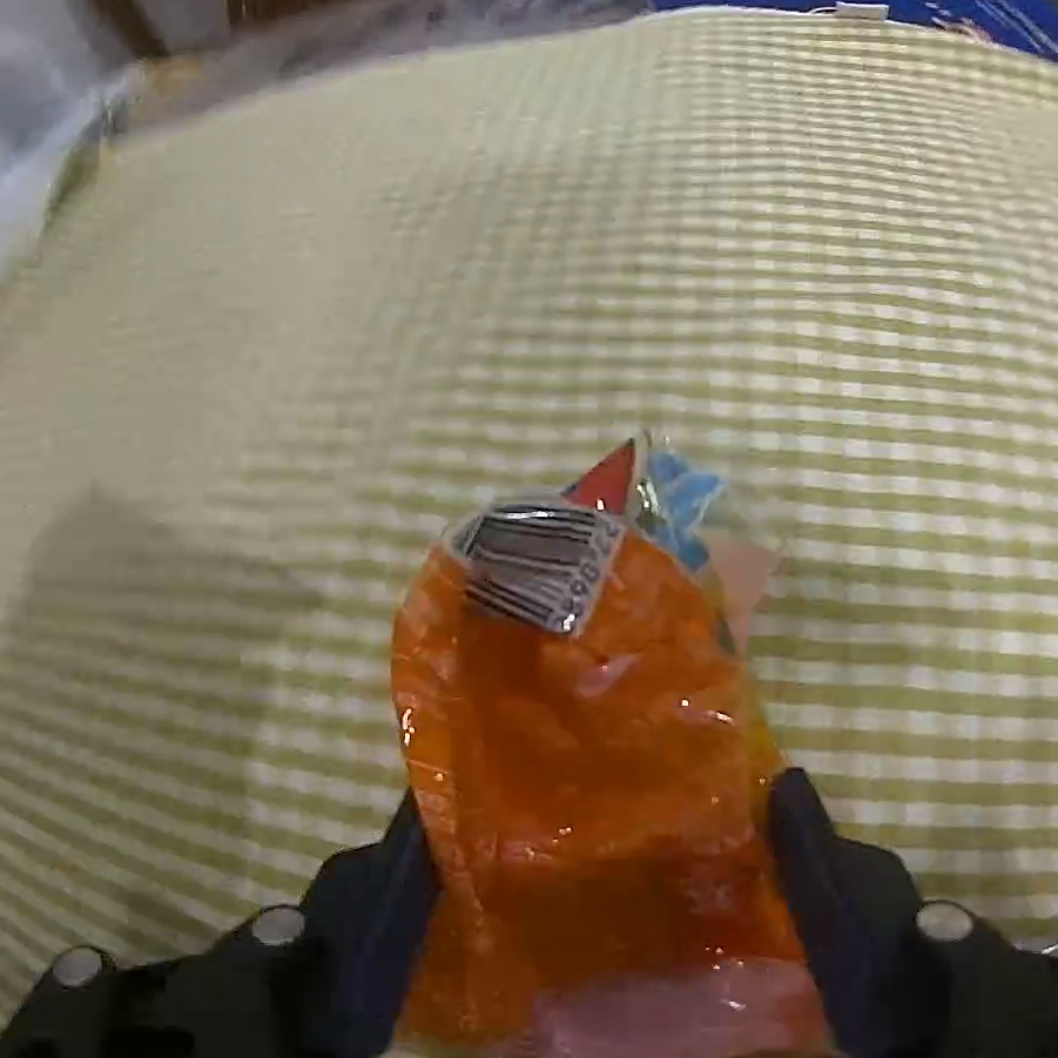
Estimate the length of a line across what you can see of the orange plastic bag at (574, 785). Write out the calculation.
True span ≈ 5.6 cm
Opposite edges: (416, 800), (778, 766)
Span in the image = √((778 - 416)² + (800 - 766)²) = 364 px
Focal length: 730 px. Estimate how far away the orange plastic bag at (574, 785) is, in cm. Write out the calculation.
Distance = focal length · true span / span in the image = 730 · 5.6 / 364 = 11.2 cm
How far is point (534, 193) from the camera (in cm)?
22.9
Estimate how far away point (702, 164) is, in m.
0.22
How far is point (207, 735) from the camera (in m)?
0.17
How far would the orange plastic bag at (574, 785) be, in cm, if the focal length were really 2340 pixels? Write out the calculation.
Distance = focal length · true span / span in the image = 2340 · 5.6 / 364 = 36.0 cm
